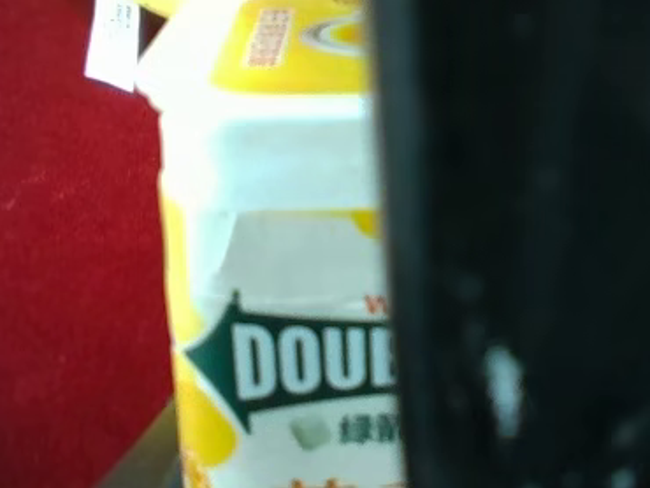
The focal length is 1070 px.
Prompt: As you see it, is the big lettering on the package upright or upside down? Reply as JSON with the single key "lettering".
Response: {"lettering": "upright"}

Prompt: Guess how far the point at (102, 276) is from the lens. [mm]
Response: ~422 millimetres

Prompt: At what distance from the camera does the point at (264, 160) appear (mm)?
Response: ~69 millimetres

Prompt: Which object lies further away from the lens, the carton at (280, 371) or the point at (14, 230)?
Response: The point at (14, 230)

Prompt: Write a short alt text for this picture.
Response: A blurry close-up of a yellow and white package, partly hidden by a dark object.

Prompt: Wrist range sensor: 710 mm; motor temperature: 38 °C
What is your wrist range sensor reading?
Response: My wrist range sensor reads 710 mm.

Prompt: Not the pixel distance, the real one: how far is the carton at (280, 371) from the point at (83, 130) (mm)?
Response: ~375 millimetres

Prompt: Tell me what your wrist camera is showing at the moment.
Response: A white and yellow package with a dark green arrow-shaped logo fills the middle of the view, against a deep red background. A large, blurry black shape covers the right side and hides part of the package. A small white tag or slip with print on it is near the top left.

